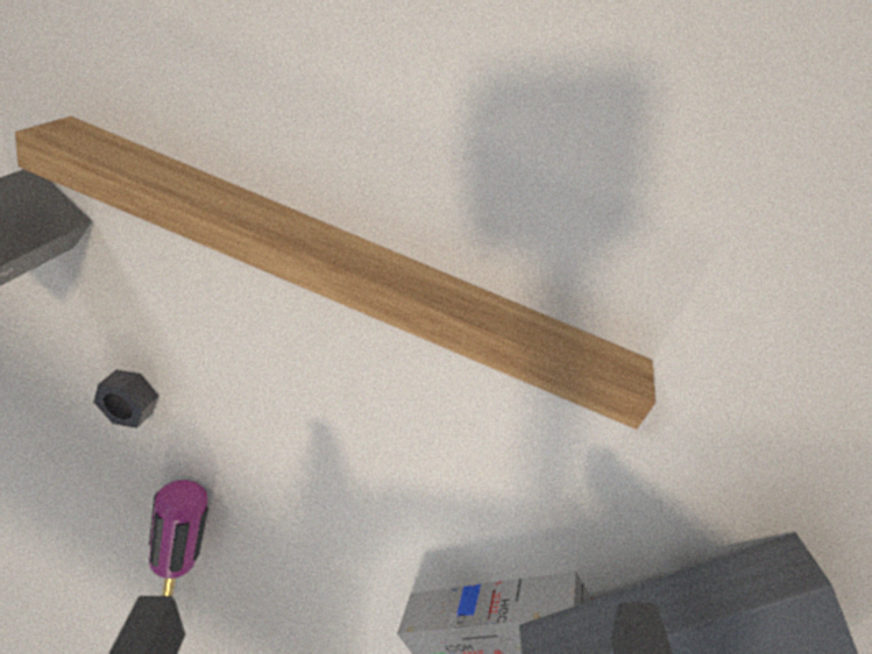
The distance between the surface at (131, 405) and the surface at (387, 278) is 12.6 centimeters.
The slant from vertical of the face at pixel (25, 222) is 0 degrees.
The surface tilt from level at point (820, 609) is 14 degrees.
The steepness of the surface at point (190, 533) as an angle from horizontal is 67 degrees.
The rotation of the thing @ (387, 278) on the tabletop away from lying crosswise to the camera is 18 degrees.
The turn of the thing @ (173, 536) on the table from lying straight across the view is 70 degrees.
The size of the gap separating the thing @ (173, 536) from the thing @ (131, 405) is 3.0 centimeters.
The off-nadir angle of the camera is 34 degrees.
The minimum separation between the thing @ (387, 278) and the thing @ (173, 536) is 12.5 centimeters.
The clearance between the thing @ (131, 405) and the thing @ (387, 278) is 8.1 centimeters.
